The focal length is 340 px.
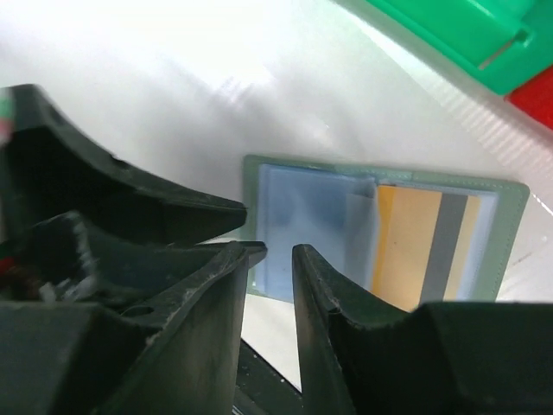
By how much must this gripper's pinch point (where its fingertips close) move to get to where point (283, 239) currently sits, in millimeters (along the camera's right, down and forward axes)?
(6, 0, 69)

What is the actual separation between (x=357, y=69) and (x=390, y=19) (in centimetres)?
2.6

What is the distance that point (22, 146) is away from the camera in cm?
9.5

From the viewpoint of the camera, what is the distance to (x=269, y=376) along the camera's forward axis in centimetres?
27.7

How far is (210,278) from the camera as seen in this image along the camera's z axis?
0.09m

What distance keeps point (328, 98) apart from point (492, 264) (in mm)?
132

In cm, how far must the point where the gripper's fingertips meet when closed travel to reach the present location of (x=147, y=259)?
5.5

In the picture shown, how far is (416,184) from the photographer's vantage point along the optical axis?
0.18 metres

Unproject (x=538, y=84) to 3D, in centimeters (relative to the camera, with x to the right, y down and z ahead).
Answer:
(9.6, -4.7, 12.3)

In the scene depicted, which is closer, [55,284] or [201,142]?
[55,284]

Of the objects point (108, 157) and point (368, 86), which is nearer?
point (108, 157)

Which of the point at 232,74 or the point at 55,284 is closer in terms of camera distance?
the point at 55,284

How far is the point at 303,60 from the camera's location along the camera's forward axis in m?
0.17

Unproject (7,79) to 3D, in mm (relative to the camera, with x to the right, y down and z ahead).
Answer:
(-187, -90, 227)

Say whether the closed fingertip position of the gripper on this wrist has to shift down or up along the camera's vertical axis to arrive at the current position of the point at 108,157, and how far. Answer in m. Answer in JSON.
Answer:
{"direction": "up", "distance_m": 0.040}

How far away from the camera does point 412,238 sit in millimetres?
198

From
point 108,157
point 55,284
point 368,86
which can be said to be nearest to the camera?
point 55,284

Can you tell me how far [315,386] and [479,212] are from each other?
0.507ft

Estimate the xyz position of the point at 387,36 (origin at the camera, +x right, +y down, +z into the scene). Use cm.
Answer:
(5.3, -8.4, 16.1)

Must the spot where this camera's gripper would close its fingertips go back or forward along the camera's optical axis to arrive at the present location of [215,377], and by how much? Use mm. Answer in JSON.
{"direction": "back", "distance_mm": 75}

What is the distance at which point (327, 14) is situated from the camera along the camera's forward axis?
0.16 meters

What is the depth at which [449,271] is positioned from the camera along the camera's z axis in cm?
20.0

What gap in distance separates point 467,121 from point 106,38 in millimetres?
208

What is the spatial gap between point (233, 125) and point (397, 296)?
14.6 centimetres

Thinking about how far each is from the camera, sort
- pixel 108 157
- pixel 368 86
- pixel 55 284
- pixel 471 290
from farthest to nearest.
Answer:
pixel 471 290 > pixel 368 86 > pixel 108 157 > pixel 55 284

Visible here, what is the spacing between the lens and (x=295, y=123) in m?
0.19

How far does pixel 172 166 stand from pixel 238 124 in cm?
5.6
